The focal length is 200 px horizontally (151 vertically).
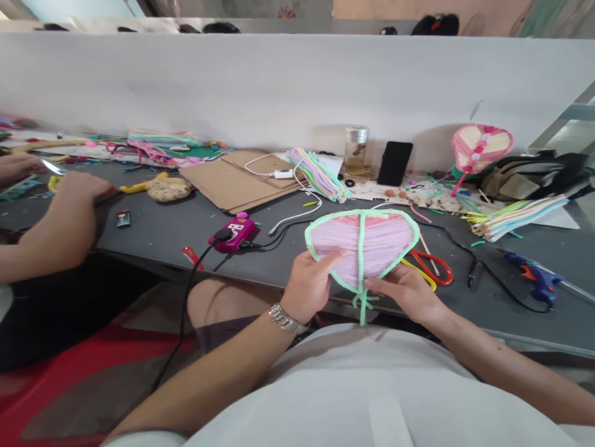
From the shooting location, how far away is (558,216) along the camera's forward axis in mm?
401

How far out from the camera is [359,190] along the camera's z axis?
584mm

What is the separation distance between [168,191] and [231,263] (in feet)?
1.136

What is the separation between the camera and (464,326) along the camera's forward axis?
0.696 feet

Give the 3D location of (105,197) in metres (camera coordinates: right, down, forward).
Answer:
(-0.487, -0.091, 0.655)

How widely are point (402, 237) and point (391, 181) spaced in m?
0.403

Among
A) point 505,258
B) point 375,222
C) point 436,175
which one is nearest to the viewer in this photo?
point 375,222

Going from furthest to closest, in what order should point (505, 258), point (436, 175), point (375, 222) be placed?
point (436, 175) > point (505, 258) > point (375, 222)

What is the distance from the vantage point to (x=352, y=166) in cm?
65.4

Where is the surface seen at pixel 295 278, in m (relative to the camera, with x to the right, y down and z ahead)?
(-0.001, 0.092, 0.266)

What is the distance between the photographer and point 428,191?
547 millimetres

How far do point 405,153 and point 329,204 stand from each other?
31.0cm

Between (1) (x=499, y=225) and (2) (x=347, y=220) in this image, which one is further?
(1) (x=499, y=225)

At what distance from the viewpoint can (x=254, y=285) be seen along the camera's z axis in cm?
46.0

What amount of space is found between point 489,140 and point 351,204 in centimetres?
42.8

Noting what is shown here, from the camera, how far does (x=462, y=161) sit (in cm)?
47.1

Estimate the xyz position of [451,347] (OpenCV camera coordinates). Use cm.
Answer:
(19.5, 21.1, 22.3)

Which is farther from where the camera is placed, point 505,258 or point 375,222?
point 505,258

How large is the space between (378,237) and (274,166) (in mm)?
566

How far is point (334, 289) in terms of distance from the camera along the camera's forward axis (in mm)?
367

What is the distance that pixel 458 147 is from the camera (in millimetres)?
463

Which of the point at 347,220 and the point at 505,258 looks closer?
the point at 347,220

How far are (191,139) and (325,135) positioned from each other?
0.527 meters
